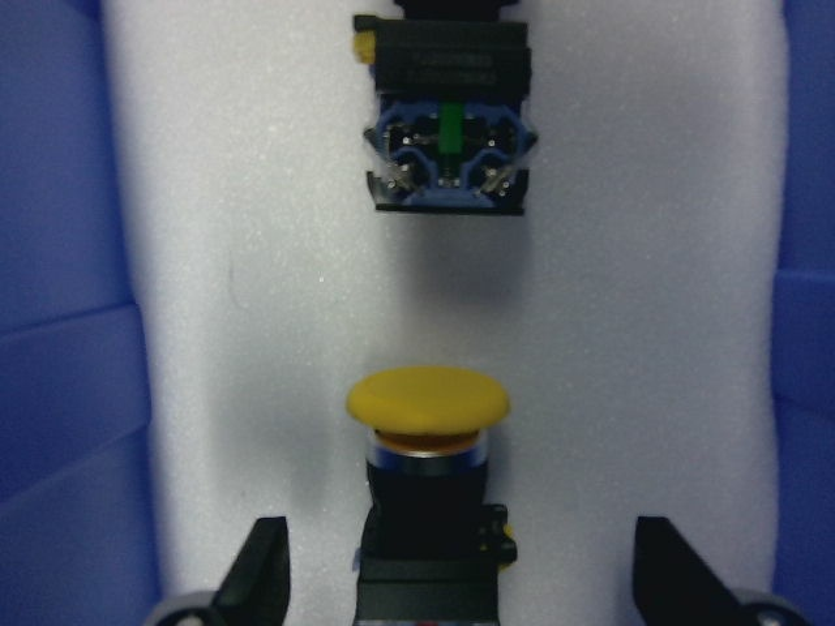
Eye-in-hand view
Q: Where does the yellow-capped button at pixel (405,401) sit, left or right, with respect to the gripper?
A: Left.
